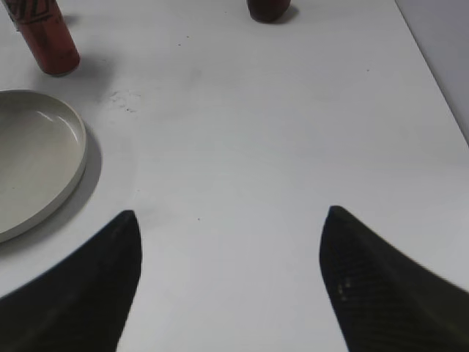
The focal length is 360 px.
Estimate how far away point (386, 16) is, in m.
0.598
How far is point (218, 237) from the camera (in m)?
0.370
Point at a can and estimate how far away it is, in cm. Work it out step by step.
Pixel: (50, 40)
Edges: (25, 41), (64, 21)
Apparent size = √((64 − 25)² + (41 − 21)²) = 44 px
Actual size ≈ 5.9 cm
Depth = focal length × actual size / apparent size = 360 × 5.9 / 44 = 48.3 cm
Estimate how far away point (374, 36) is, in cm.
56.8
